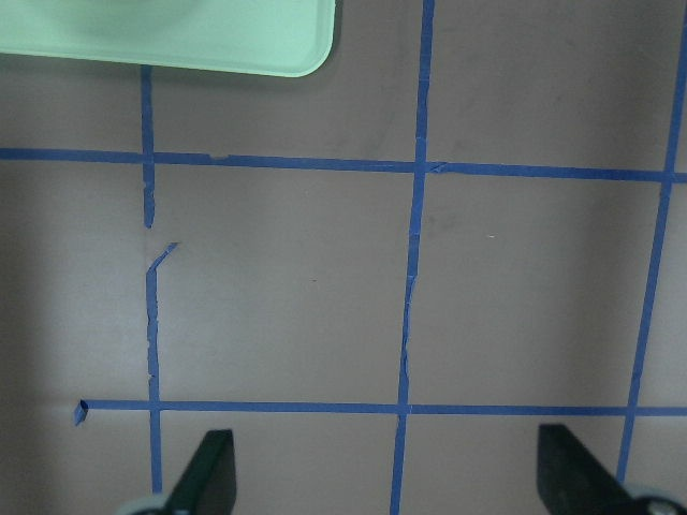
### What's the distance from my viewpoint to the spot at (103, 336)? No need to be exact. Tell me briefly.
469 mm, roughly.

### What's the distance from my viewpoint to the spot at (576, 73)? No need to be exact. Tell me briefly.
That's 445 mm.

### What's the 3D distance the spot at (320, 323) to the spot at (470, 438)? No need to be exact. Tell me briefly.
~194 mm

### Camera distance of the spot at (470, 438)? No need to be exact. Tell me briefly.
Looks like 502 mm.

